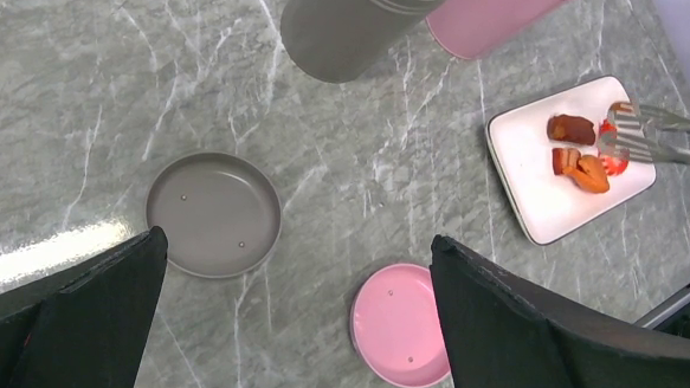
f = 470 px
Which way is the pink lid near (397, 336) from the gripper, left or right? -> Right.
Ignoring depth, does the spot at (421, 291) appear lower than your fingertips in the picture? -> Yes.
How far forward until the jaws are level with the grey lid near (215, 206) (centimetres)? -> Roughly 16 centimeters.
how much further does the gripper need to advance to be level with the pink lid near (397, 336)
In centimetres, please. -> Roughly 9 centimeters.
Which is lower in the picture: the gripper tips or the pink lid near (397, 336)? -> The pink lid near (397, 336).
